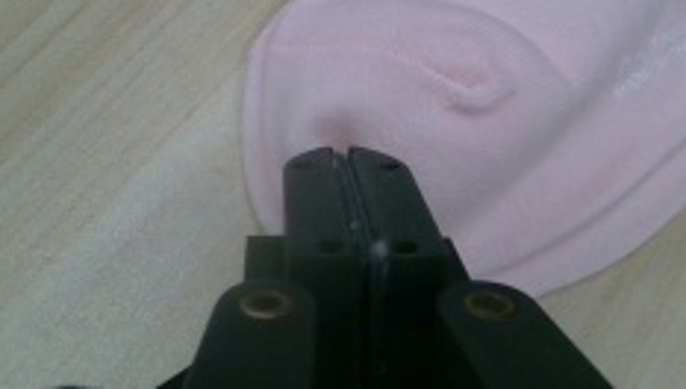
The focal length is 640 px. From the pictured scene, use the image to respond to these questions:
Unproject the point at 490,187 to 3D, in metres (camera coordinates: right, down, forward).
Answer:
(0.025, -0.001, 0.112)

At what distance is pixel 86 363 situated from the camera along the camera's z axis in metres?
0.10

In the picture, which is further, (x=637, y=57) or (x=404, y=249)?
(x=637, y=57)

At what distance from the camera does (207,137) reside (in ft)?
0.40

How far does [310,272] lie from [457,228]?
0.122ft

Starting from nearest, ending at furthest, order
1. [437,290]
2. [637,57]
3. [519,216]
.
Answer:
[437,290]
[519,216]
[637,57]

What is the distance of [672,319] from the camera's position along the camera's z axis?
131 mm

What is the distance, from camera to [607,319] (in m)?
0.13

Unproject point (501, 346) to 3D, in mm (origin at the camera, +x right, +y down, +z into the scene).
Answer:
(16, 15, 66)

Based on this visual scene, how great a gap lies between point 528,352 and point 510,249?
0.145 ft

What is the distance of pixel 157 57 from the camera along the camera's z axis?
124mm

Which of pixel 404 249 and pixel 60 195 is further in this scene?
pixel 60 195

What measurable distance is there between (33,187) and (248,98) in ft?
0.14

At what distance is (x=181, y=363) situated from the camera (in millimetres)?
108

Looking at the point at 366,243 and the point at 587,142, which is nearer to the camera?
the point at 366,243

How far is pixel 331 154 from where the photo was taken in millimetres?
100

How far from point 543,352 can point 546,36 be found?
7.6cm

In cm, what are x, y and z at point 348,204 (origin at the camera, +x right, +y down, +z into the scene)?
(0.1, 0.1, 9.0)

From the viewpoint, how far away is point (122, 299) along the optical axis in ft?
0.36

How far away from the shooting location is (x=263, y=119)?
0.12m

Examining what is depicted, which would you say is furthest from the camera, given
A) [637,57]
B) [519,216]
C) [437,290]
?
[637,57]

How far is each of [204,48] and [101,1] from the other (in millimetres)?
24

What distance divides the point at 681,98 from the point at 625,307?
43 mm
